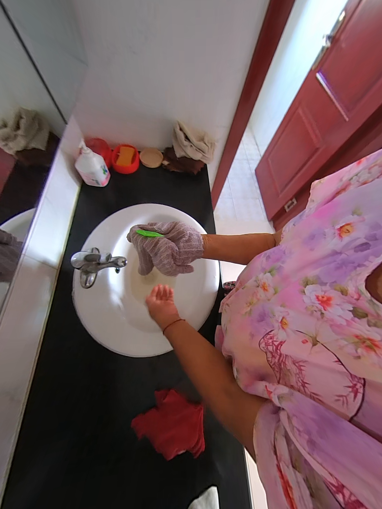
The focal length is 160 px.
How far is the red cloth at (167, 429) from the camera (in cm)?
38.4
